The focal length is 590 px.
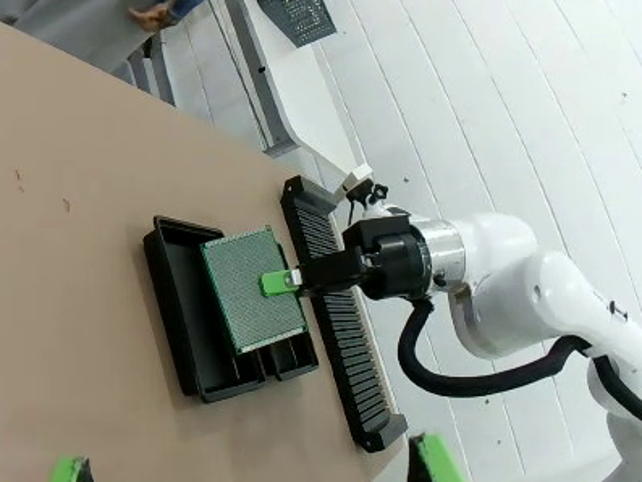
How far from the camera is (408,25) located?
219.5cm

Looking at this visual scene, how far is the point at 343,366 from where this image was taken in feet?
3.016

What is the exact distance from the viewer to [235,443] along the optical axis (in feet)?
1.928

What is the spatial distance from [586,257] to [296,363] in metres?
1.419

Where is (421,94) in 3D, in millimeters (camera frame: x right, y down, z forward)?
(383, -553, 2145)

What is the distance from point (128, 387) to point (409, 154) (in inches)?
70.78

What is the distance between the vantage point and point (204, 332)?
0.609 meters

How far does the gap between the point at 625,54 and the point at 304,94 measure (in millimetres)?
1223

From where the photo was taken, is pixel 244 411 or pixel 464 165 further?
pixel 464 165

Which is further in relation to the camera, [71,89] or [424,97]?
[424,97]

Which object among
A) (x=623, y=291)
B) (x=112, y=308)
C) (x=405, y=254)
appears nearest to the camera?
(x=112, y=308)

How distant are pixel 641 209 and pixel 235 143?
4.946 feet

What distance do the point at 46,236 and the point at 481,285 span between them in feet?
1.496

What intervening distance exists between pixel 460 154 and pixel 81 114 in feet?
5.573

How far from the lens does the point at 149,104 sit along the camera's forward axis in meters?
0.691

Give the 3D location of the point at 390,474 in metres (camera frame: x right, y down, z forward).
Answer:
(0.273, 0.869, 2.058)

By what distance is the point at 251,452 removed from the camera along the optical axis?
0.611 metres

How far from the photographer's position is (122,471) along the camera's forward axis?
420 millimetres

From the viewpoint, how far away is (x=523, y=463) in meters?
1.871

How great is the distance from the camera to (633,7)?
1846mm

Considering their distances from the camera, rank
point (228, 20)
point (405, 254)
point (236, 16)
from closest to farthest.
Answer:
point (405, 254) < point (236, 16) < point (228, 20)

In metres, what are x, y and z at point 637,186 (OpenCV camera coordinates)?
(1.085, -0.196, 1.794)

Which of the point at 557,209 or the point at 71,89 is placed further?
the point at 557,209
